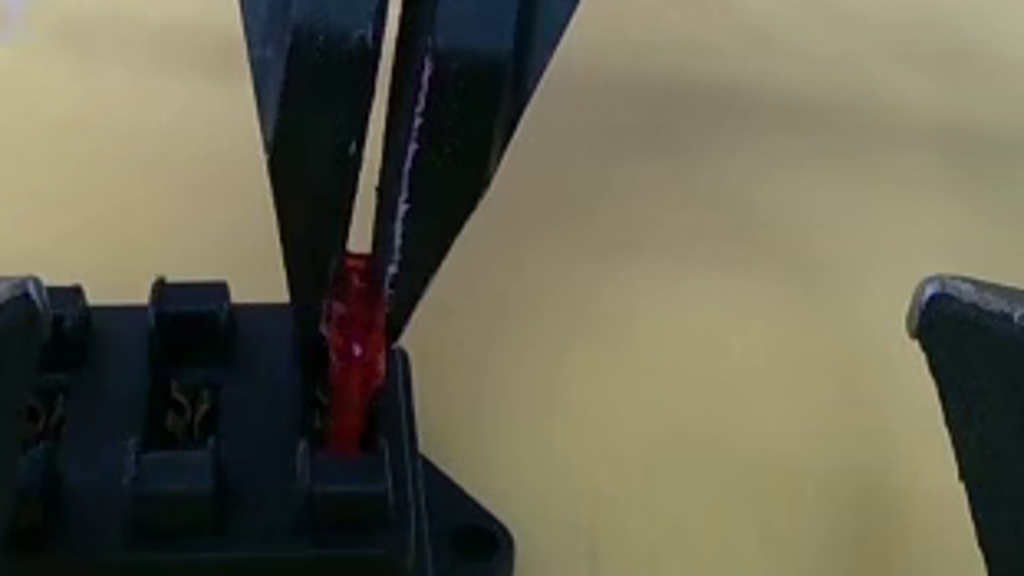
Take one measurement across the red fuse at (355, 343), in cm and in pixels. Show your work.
Real size ~ 1.8 cm
Opposite edges: (355, 255), (355, 452)
Size in the image = 452 - 255 = 197 px
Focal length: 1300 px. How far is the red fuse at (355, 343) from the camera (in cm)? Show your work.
Depth = focal length * real size / size in the image = 1300 * 1.8 / 197 = 11.9 cm
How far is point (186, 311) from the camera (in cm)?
13.0
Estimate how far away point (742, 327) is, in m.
0.170
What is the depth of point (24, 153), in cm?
21.6
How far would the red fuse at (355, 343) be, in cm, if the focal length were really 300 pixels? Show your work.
Depth = focal length * real size / size in the image = 300 * 1.8 / 197 = 2.7 cm
